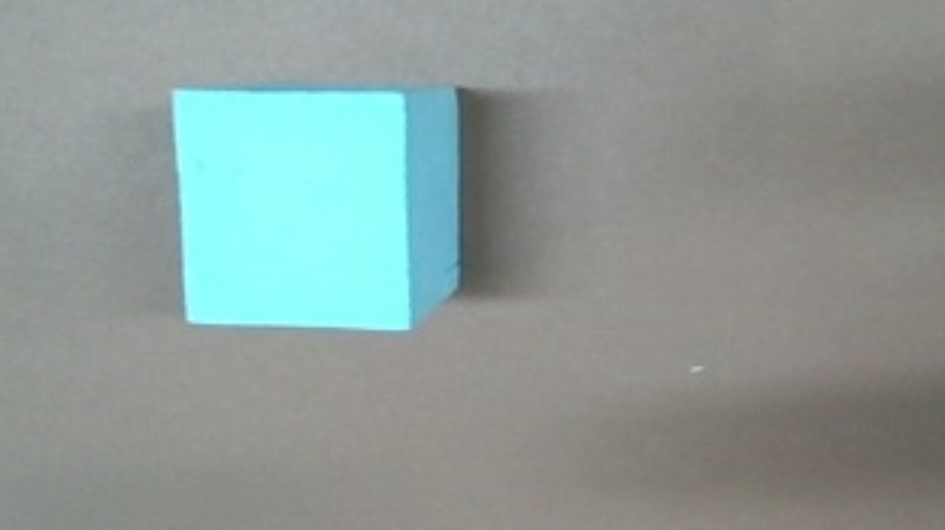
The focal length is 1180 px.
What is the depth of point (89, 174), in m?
0.355
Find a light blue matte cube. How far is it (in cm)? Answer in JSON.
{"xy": [322, 192], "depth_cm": 28.7}
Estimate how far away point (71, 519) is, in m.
0.385
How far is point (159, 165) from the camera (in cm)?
35.3
